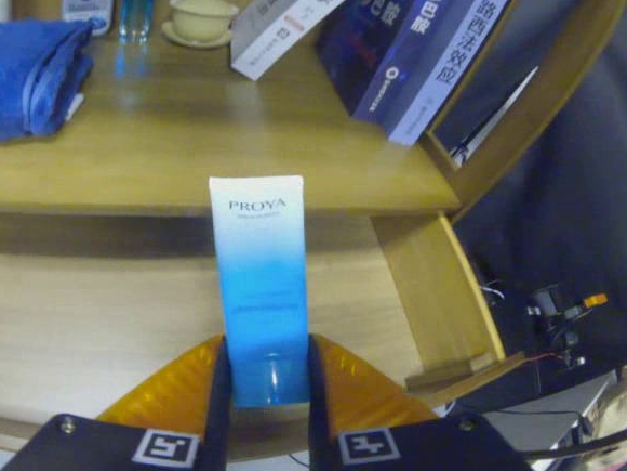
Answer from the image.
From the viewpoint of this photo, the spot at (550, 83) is 22.3 cm away.
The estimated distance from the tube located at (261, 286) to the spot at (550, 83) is 29.1 cm.
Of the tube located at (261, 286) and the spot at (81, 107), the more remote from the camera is the spot at (81, 107).
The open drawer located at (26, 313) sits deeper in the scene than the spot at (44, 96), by 5.3 cm.
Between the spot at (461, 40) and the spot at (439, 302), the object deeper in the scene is the spot at (439, 302).
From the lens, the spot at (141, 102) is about 26.3 cm away.
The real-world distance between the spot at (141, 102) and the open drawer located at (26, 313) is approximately 24.0 cm.
